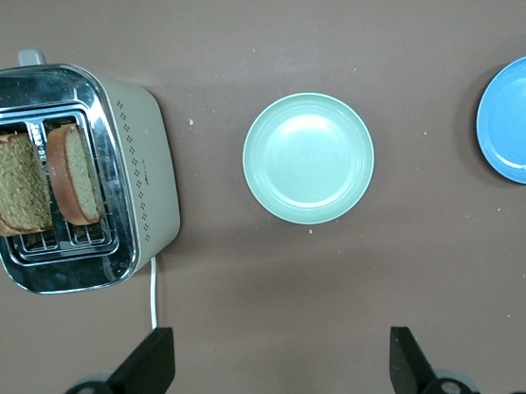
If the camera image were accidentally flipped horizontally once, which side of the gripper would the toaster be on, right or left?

right

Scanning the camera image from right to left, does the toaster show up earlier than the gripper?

no

